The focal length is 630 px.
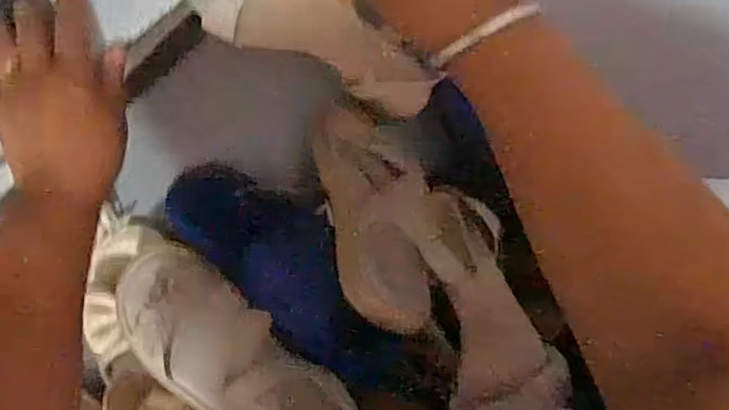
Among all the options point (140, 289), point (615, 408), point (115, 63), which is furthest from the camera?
point (140, 289)

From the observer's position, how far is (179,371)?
51.1 cm

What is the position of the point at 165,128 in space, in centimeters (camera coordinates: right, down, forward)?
(-20.2, -7.7, 61.4)

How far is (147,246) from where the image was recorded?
61.3 centimetres

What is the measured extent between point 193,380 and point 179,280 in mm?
87

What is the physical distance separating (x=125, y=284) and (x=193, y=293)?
7.1cm

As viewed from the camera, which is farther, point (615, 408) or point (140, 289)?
point (140, 289)

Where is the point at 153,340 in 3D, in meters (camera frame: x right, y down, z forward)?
(-0.179, 0.114, 0.501)

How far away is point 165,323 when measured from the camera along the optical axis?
0.507 m

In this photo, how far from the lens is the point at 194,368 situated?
1.693 feet

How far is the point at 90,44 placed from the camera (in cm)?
39.4

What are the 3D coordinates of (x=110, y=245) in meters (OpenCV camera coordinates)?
(-0.260, 0.041, 0.605)

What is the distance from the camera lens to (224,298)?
536mm

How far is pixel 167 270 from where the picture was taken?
54.8 cm

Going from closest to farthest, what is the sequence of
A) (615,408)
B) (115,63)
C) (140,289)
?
(615,408), (115,63), (140,289)

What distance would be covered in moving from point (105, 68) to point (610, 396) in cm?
35.2

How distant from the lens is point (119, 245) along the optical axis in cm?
60.7

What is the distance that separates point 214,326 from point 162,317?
47 mm

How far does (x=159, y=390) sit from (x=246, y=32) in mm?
334

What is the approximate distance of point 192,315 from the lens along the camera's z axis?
1.704 ft

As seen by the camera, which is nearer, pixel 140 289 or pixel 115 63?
pixel 115 63

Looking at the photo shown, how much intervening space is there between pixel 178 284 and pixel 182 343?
0.168ft
